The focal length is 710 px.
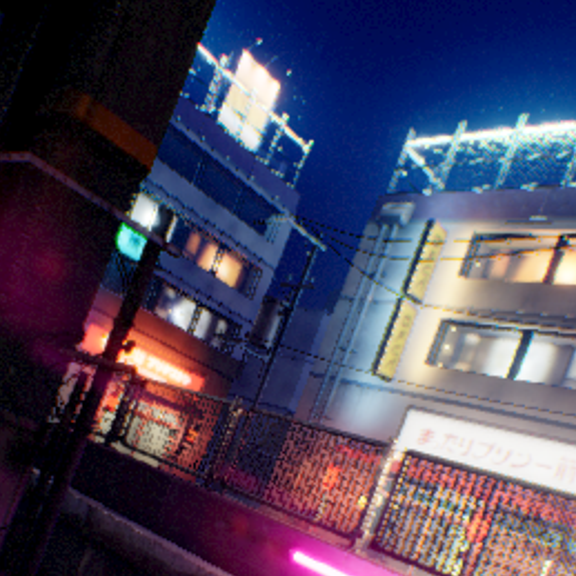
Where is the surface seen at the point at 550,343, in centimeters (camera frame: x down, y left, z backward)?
(184, -773, -2249)

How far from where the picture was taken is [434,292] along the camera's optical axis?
24645 millimetres

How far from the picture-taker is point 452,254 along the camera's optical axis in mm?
24923

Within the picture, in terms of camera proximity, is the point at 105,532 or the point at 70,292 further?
the point at 70,292

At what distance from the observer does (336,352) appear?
25.7 meters

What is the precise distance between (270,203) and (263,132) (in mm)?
4735

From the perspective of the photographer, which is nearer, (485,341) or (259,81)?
(485,341)

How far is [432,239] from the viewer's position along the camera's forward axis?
81.6 ft

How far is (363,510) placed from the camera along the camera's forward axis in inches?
295

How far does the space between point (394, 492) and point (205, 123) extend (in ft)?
93.1

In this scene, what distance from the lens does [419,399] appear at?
23.1 meters

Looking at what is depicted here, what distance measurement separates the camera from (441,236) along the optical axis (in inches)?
992

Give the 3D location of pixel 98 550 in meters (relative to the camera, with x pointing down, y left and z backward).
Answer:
(3.49, 2.53, -8.86)

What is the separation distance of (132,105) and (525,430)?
15.1 meters

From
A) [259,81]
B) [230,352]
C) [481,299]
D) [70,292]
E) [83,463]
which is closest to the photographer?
[70,292]

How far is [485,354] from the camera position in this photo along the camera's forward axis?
23610 millimetres

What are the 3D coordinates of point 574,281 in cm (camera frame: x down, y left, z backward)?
(4, -842, -2298)

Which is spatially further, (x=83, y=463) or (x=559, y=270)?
(x=559, y=270)

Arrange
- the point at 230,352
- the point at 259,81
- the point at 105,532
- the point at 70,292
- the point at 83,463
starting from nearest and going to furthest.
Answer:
the point at 105,532, the point at 70,292, the point at 83,463, the point at 230,352, the point at 259,81

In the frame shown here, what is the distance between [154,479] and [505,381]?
14.7 metres

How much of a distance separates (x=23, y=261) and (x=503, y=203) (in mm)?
18723

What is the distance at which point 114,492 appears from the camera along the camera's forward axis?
32.0 ft

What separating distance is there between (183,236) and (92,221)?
80.9 ft
